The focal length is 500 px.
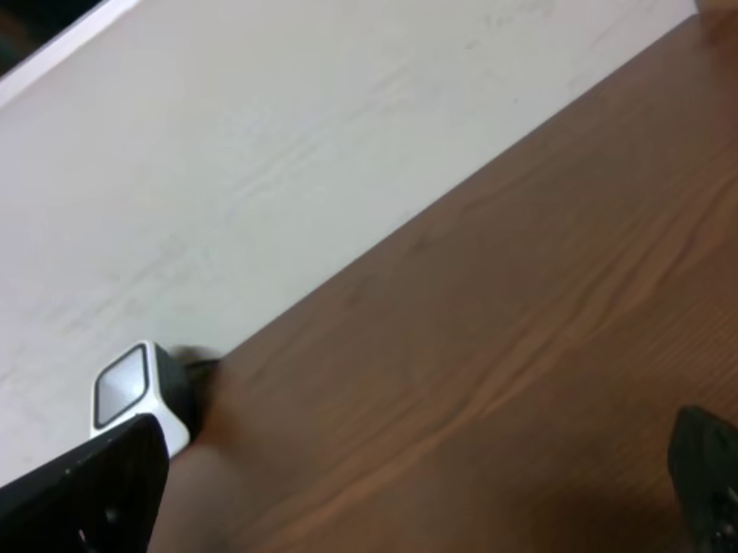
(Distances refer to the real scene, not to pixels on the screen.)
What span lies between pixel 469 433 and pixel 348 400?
0.440 feet

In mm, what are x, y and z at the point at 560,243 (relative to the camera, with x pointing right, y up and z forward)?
(159, 27, 401)

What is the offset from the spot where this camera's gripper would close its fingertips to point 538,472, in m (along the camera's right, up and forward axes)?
(0.084, -0.071, 0.167)

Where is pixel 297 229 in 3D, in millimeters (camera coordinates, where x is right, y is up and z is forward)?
(-83, 56, 601)

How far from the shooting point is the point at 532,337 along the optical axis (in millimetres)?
340

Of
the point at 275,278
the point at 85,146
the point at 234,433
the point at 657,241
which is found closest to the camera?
the point at 657,241

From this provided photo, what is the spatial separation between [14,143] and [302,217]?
29.0 centimetres

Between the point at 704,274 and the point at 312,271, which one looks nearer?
the point at 704,274

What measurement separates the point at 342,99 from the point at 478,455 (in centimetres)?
41.0

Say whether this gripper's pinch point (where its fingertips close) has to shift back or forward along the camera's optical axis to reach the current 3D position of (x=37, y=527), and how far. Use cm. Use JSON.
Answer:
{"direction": "back", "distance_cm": 2.8}

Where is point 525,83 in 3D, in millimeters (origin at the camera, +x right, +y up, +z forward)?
(187, 230, 579)

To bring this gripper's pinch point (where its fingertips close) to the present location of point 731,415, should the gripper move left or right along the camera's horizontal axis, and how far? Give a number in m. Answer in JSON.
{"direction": "right", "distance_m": 0.163}

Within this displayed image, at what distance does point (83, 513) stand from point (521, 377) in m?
0.285

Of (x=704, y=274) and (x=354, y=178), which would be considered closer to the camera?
(x=704, y=274)

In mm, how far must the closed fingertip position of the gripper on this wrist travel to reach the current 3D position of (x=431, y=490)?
226

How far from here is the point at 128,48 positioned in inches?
19.99

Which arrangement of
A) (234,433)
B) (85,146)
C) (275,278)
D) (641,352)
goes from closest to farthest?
(641,352) < (234,433) < (85,146) < (275,278)

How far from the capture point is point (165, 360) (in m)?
0.570

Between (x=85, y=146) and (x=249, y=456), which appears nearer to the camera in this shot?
(x=249, y=456)

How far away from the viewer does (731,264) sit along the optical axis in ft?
0.925

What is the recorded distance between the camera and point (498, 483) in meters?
0.273

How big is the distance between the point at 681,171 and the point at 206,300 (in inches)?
20.27

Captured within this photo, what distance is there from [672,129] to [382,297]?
315 mm

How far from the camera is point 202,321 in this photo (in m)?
0.624

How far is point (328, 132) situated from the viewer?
564 mm

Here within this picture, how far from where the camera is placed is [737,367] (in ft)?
0.771

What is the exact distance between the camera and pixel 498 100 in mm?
581
